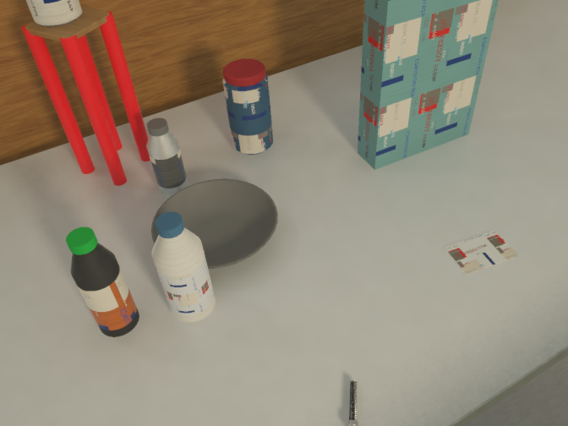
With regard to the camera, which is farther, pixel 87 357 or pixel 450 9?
pixel 450 9

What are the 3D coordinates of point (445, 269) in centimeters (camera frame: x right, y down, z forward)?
(22.0, 7.7, 71.5)

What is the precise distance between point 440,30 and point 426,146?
20.9 cm

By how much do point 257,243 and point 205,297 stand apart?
126mm

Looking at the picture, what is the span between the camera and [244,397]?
1.963 feet

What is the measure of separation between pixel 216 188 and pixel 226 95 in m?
0.155

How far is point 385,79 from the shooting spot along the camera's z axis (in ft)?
2.492

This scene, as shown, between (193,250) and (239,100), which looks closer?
(193,250)

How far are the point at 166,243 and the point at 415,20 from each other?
0.449 meters

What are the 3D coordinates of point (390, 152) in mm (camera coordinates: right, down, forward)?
(175, -99, 864)

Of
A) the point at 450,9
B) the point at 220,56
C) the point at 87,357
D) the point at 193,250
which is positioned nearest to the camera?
the point at 193,250

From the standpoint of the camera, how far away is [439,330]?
0.646 meters

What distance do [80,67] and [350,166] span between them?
44.0 centimetres

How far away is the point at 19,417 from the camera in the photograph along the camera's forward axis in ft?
1.959

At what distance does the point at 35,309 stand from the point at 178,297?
0.216 m

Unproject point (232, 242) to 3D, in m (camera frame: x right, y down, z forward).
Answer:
(-0.075, 0.043, 0.769)

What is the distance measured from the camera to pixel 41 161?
944 millimetres

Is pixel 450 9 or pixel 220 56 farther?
pixel 220 56

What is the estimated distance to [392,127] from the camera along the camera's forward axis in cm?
82.9

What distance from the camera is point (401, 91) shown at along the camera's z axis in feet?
2.591

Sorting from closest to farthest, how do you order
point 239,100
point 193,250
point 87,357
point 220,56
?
point 193,250
point 87,357
point 239,100
point 220,56

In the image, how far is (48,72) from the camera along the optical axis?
2.554 ft

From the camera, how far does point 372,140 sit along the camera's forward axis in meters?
0.846
